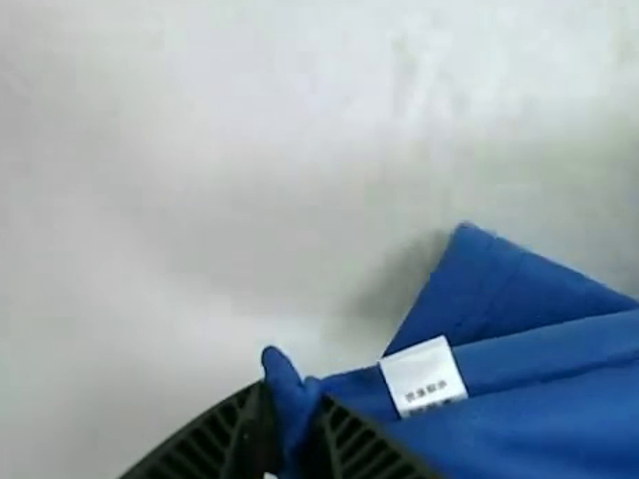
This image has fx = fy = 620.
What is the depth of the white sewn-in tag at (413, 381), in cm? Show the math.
True size: about 1.7 cm
Edges: (389, 391), (456, 365)
Apparent size = sqrt((456 - 389)^2 + (391 - 365)^2) = 72 px
Distance from the camera = focal length * true size / apparent size = 620 * 1.7 / 72 = 14.6 cm
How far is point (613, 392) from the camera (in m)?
0.153
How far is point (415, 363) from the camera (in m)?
0.148
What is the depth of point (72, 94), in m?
0.195
